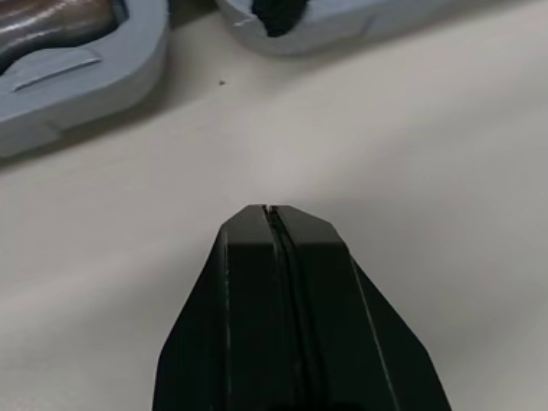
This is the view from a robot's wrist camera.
The distance between the camera and the surface at (308,26) comes out to 0.101 meters.
The surface at (91,104) appears at a camera distance of 0.099 meters.
In this image, the depth of the surface at (288,285) is roughly 0.074 meters.
The estimated distance from the surface at (91,104) to the surface at (330,51) is 0.052 meters.
